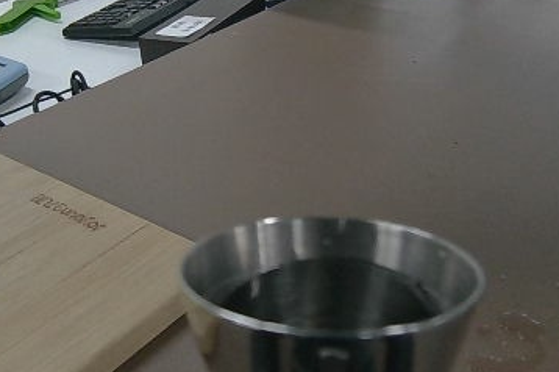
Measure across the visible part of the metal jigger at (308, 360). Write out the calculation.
Physical size ≈ 3.6 cm
Edge pixels: (205, 360), (452, 360)
Size in pixels = 452 − 205 = 247 px
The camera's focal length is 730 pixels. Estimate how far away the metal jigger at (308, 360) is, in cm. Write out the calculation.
Depth = focal length × physical size / size in pixels = 730 × 3.6 / 247 = 10.6 cm
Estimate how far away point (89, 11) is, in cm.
129.4
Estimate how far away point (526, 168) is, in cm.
52.5
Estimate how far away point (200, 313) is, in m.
0.106
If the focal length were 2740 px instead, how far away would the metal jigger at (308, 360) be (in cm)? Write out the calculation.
Depth = focal length × physical size / size in pixels = 2740 × 3.6 / 247 = 39.9 cm
